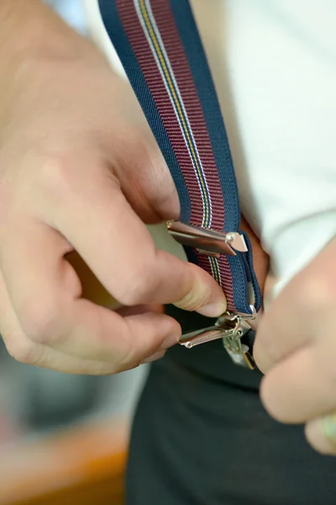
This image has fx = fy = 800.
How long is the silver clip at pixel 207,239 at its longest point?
37 millimeters.
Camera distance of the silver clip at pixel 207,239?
362 millimeters.
